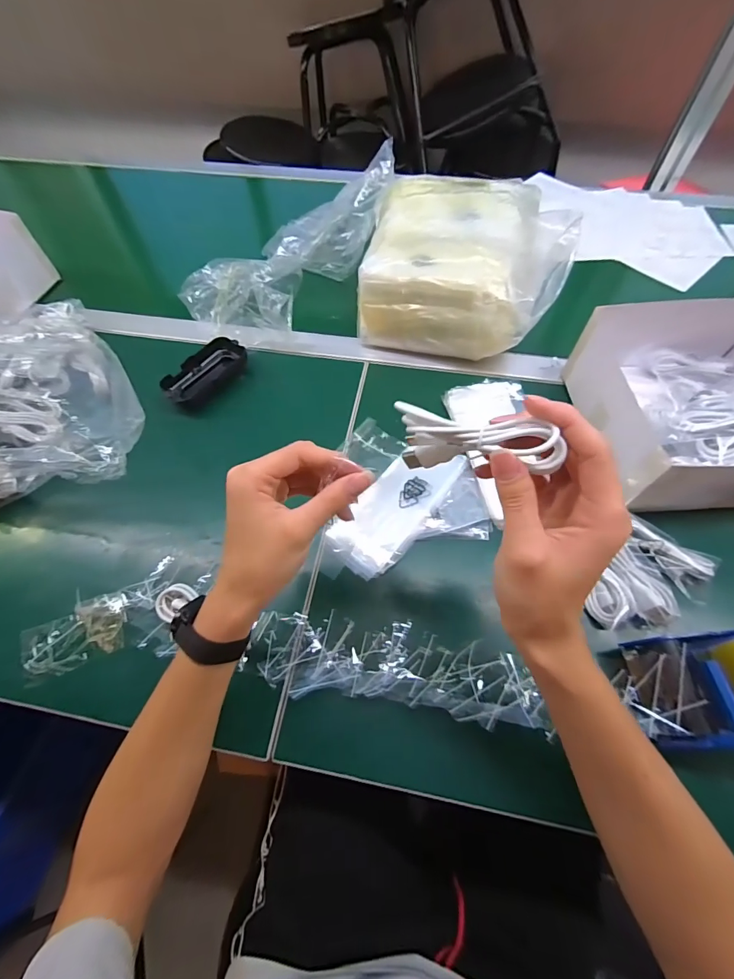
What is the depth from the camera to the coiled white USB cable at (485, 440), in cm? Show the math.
Opposite edges: (406, 434), (567, 452)
Physical span across the line of sight ≈ 9.4 cm
Span in the image = √((567 − 406)² + (452 − 434)²) = 162 px
Focal length ≈ 410 px
Distance = focal length × physical span / span in the image = 410 × 9.4 / 162 = 23.8 cm
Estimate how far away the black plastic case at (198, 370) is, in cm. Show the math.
Opposite edges: (172, 402), (241, 345)
Physical span across the line of sight ≈ 11.4 cm
Span in the image = √((241 − 172)² + (402 − 345)²) = 89 px
Distance = focal length × physical span / span in the image = 410 × 11.4 / 89 = 52.5 cm
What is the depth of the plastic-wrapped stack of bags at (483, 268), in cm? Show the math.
Opposite edges: (359, 268), (571, 268)
Physical span across the line of sight ≈ 27.7 cm
Span in the image = 571 − 359 = 212 px
Distance = focal length × physical span / span in the image = 410 × 27.7 / 212 = 53.6 cm
